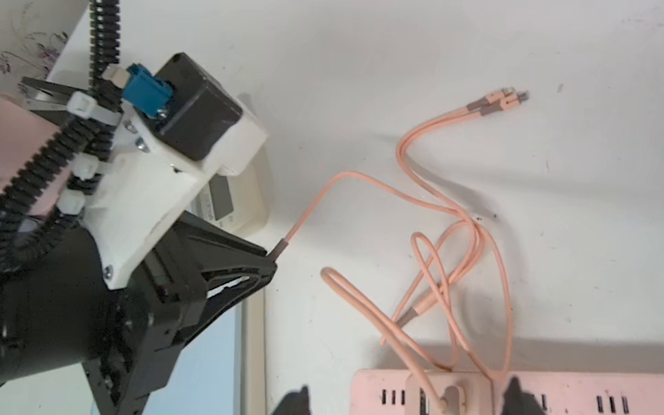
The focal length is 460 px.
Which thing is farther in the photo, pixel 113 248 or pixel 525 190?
pixel 525 190

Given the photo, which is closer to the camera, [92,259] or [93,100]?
[93,100]

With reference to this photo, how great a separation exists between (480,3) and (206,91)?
0.963ft

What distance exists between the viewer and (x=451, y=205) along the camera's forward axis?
0.349 meters

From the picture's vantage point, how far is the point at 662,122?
29.7cm

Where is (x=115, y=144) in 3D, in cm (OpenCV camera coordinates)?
(-9.0, -2.7, 21.2)

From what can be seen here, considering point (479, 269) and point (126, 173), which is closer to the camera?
point (126, 173)

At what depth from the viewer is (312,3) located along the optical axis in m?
0.482

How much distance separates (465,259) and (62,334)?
23.5 centimetres

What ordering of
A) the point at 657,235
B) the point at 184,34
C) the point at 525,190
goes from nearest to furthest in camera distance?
the point at 657,235
the point at 525,190
the point at 184,34

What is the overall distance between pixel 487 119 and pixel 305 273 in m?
0.187

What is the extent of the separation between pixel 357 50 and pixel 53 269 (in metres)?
0.309

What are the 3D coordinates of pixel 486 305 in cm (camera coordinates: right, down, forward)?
(10.9, 6.3, 31.6)

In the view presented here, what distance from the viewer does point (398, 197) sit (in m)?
0.370

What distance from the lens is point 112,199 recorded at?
22.0cm

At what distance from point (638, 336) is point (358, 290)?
0.610ft

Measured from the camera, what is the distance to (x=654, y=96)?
30.4 cm

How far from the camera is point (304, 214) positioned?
15.57 inches

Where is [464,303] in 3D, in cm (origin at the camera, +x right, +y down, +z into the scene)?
(9.5, 6.2, 32.4)

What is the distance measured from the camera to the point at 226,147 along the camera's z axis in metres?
0.223

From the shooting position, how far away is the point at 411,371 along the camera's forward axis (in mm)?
292

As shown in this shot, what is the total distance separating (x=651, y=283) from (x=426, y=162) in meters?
0.177

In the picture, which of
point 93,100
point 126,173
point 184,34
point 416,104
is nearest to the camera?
point 93,100
